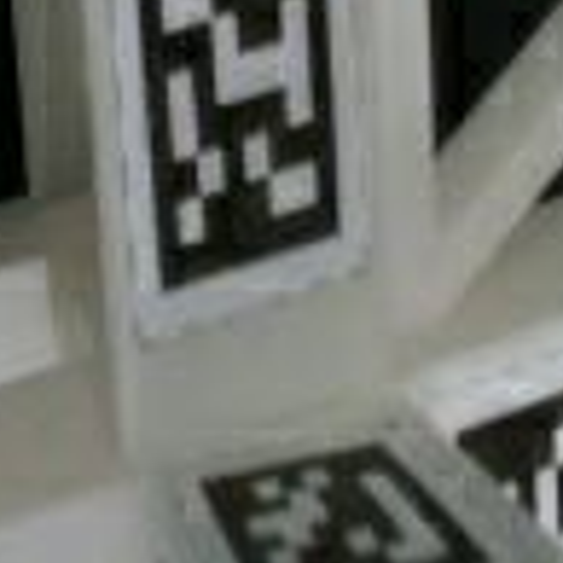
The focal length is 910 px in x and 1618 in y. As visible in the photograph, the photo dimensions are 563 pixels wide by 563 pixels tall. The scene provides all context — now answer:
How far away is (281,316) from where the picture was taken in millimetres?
100

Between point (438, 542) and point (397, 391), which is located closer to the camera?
point (438, 542)

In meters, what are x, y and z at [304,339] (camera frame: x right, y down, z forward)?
(0.002, 0.004, 0.101)

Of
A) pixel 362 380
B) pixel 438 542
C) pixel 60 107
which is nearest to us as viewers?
pixel 438 542

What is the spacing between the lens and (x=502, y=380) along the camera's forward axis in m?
0.113

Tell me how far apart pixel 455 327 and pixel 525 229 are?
2.6 cm

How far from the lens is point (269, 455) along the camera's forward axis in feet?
0.315

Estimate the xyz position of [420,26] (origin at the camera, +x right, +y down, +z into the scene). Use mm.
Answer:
(16, -17, 111)

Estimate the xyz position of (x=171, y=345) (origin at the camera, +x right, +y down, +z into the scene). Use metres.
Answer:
(-0.011, 0.004, 0.095)

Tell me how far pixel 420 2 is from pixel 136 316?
0.135ft

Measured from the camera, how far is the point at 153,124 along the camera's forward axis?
0.301 feet

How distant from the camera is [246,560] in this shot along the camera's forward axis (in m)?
0.081

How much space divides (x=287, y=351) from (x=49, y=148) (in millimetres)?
104

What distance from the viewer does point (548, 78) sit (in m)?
0.127

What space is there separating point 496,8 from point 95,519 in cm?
13.7

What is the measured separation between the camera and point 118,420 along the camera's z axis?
9.5cm

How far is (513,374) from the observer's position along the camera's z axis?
113 mm

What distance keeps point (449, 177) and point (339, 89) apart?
28 millimetres

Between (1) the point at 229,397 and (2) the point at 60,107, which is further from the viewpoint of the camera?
(2) the point at 60,107

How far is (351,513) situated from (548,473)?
40 millimetres

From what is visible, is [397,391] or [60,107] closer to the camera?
[397,391]

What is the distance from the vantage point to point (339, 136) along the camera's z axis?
100 millimetres

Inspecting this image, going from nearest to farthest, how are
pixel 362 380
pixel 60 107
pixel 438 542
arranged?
pixel 438 542, pixel 362 380, pixel 60 107
